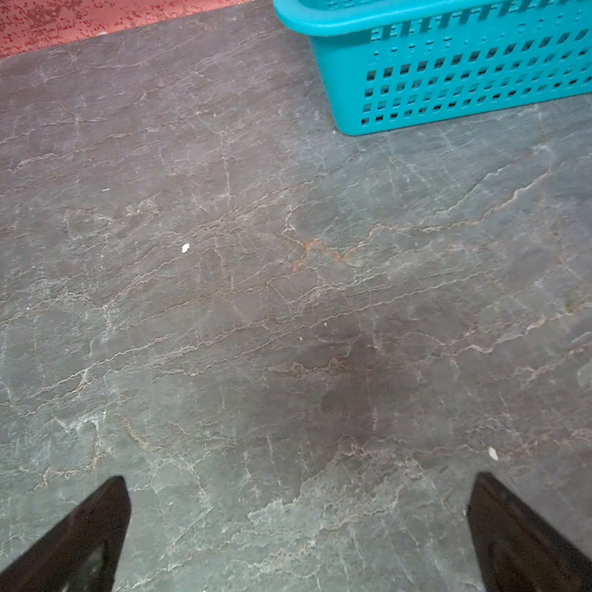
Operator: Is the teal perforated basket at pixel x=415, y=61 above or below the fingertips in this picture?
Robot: above
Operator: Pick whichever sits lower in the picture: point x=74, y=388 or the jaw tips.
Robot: the jaw tips
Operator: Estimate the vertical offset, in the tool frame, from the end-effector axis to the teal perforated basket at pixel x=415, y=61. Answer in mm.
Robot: 117 millimetres up
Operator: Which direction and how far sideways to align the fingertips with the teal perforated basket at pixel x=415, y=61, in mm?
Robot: 72 millimetres right
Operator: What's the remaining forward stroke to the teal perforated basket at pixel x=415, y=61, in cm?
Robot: 19.0 centimetres
